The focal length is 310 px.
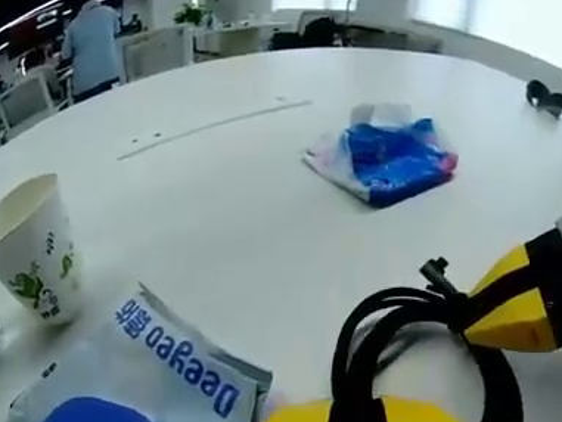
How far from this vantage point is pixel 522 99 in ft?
2.41

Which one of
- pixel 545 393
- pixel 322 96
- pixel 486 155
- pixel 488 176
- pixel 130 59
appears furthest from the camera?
pixel 130 59

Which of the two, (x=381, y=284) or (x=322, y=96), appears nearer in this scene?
(x=381, y=284)

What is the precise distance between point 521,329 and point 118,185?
1.173 feet

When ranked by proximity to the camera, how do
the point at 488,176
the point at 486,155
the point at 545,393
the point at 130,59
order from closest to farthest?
the point at 545,393 → the point at 488,176 → the point at 486,155 → the point at 130,59

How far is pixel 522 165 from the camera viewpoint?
331 mm

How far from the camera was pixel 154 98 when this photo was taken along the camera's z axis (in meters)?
0.58

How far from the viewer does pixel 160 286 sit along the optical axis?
7.55 inches

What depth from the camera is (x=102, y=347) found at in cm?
14.3

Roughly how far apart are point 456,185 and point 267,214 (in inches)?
7.45

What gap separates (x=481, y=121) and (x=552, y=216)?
284 millimetres

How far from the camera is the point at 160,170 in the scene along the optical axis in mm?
320

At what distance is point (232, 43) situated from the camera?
309.2cm

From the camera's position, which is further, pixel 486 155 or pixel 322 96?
pixel 322 96

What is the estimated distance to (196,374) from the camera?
127 mm

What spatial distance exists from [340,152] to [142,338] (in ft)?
0.68

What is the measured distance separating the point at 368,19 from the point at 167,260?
3.18m

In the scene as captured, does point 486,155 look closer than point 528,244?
No

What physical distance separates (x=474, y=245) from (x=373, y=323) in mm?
115

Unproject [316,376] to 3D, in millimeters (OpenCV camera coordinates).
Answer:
(15, 81, 138)

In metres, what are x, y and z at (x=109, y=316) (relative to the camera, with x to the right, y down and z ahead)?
(-0.104, 0.055, 0.157)

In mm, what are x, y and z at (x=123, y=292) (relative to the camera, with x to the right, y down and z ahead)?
(-111, 49, 190)

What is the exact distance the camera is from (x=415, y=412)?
0.247ft
